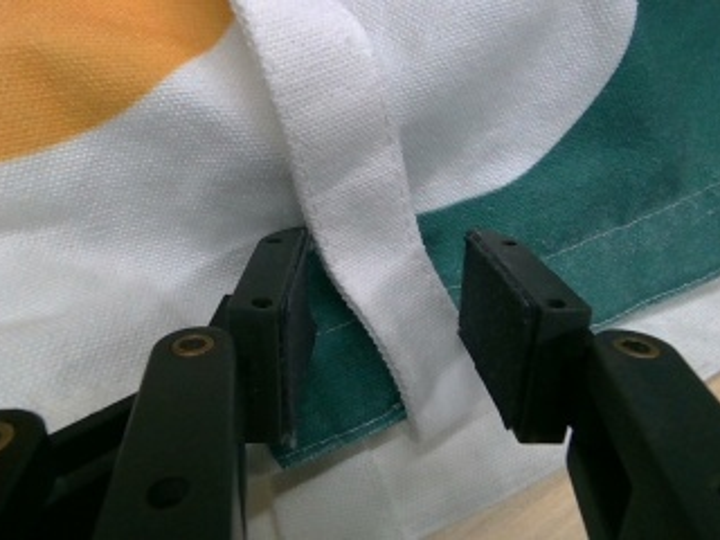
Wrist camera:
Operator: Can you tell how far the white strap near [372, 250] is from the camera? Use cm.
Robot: 9.8
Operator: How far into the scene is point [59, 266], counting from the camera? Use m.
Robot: 0.086
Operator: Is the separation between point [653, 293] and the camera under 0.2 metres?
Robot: Yes
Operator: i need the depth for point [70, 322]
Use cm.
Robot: 8.5
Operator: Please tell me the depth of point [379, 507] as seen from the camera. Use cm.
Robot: 13.0
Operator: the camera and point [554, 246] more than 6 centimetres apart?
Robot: Yes
